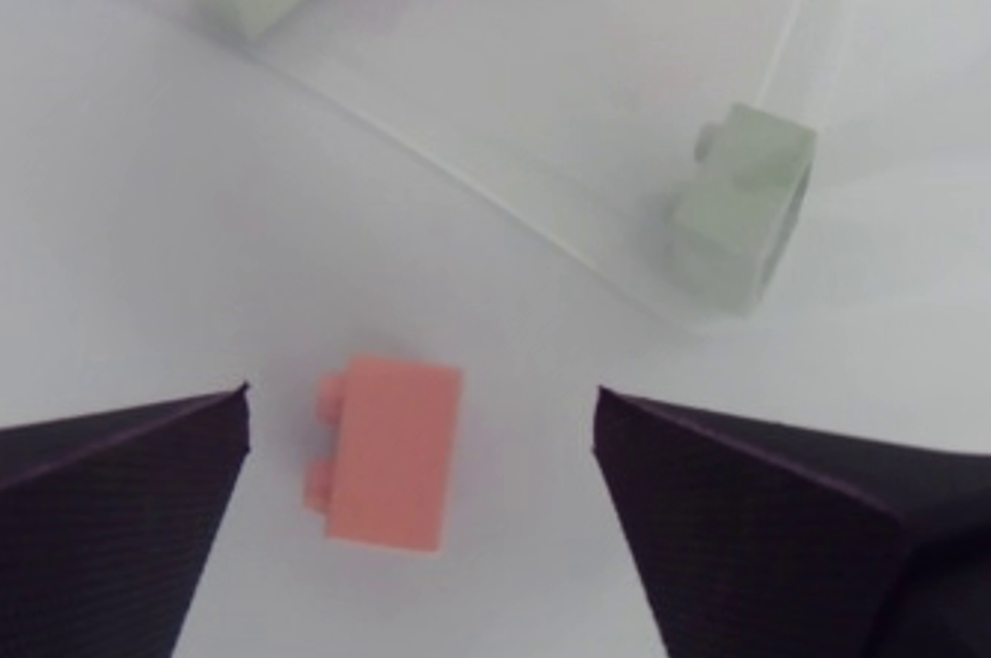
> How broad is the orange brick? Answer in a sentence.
My estimate is 1.9 cm.
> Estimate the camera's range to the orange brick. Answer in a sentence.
The camera is 10.4 cm from the orange brick.
